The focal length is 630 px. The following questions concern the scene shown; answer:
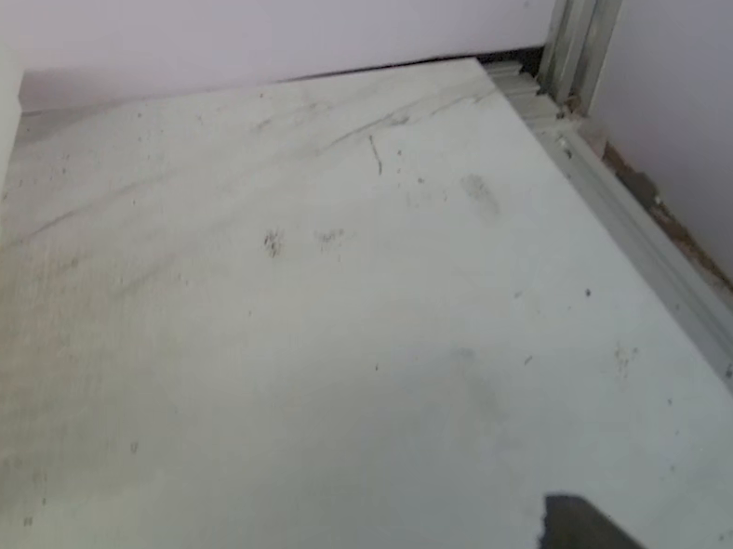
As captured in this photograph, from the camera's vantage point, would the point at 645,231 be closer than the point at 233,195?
No

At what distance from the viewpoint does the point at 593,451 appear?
0.297 meters

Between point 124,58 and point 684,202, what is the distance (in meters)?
0.369

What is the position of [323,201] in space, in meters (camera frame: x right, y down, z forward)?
(-0.028, -0.042, 0.375)

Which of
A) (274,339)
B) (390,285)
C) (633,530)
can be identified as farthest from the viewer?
(390,285)

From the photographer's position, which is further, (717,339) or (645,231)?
(645,231)

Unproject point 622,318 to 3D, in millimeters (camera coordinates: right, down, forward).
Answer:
(119, 17, 345)

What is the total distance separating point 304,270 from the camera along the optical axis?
13.34 inches

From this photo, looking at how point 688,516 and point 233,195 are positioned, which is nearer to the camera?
point 688,516

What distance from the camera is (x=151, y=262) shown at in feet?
1.081

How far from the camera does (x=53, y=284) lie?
313 mm

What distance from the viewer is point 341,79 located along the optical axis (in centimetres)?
45.8

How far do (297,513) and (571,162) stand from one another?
28.2cm

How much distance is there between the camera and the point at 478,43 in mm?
490

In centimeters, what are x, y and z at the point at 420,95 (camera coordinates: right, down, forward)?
(3.6, -12.1, 45.4)

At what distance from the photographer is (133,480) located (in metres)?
0.258

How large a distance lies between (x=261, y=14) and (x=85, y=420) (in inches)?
10.84

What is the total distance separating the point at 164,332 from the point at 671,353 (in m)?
0.238

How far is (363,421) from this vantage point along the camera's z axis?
0.290 meters

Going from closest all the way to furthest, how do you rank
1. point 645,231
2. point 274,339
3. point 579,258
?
point 274,339 < point 579,258 < point 645,231

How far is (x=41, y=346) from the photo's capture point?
0.290 metres

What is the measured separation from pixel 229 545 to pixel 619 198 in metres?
0.307

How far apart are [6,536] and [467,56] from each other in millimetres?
423
